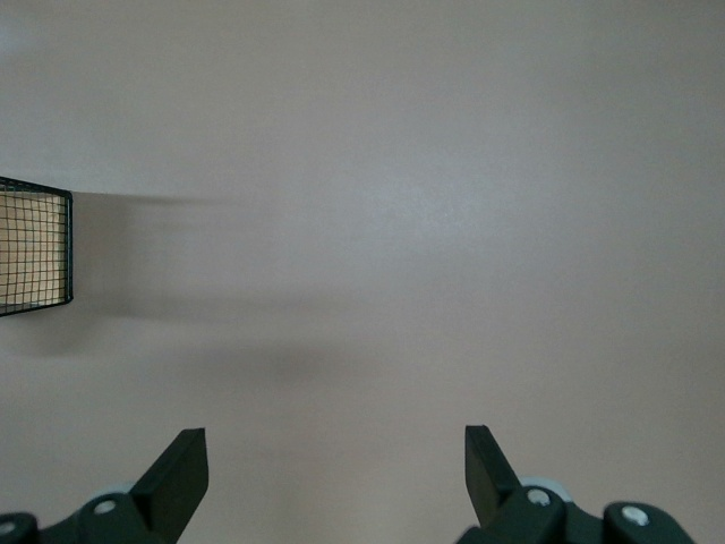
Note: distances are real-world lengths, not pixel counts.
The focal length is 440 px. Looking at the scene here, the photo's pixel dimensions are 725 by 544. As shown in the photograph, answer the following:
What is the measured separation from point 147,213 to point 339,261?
11.00 inches

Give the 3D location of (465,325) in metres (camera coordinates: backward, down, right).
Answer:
(-0.632, 0.075, 0.143)

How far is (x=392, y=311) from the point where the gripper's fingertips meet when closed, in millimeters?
468

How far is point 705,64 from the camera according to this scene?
2.003 ft

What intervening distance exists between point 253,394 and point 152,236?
0.269m

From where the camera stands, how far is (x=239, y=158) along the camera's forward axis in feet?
2.014

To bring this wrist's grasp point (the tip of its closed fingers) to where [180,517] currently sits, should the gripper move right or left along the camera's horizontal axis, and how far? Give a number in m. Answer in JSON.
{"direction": "left", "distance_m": 0.044}

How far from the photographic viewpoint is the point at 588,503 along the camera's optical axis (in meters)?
0.651

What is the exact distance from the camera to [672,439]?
64.6 centimetres

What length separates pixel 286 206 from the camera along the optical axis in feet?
2.030

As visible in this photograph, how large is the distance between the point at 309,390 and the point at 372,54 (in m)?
0.483

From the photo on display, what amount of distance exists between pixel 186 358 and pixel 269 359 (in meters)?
0.120

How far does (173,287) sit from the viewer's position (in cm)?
62.5

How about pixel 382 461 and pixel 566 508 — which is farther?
pixel 382 461

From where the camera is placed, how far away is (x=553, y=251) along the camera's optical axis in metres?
0.626

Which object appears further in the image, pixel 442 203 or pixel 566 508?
pixel 442 203

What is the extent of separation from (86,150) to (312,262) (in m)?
0.354

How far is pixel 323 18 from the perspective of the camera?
603mm

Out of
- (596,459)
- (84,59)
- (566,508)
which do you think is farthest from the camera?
(596,459)

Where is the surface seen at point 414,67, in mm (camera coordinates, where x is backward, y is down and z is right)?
(-608, -287, 68)

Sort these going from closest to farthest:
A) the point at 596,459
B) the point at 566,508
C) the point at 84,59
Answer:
the point at 566,508 < the point at 84,59 < the point at 596,459

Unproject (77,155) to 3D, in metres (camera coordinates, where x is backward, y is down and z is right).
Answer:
(-0.611, -0.166, -0.405)

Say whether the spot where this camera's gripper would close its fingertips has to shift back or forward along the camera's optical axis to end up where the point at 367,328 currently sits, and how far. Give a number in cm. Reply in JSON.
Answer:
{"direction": "forward", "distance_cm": 46.7}

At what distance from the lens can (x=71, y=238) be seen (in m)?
0.614

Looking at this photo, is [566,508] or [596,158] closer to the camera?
[566,508]

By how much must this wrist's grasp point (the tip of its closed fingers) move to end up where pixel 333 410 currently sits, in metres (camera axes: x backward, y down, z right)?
(-0.474, 0.140, -0.036)

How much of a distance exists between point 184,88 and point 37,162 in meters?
0.231
